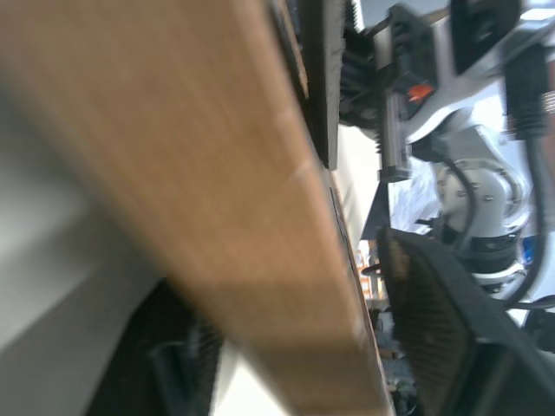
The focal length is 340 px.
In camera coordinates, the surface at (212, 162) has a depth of 53 mm.
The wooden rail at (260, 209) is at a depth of 53 mm.
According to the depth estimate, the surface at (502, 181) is 232 mm from the camera.
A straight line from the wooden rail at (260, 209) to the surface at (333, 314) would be 24 mm long.
